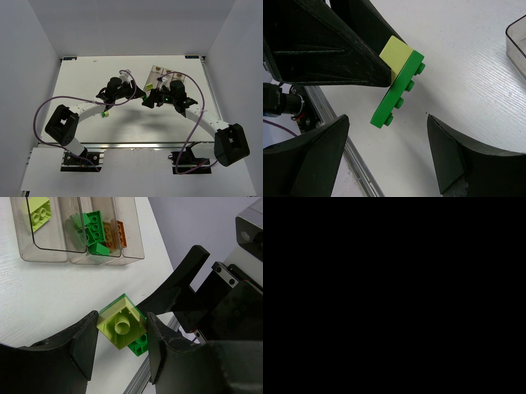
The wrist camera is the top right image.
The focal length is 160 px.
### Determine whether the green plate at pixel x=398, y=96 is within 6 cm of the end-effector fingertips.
Yes

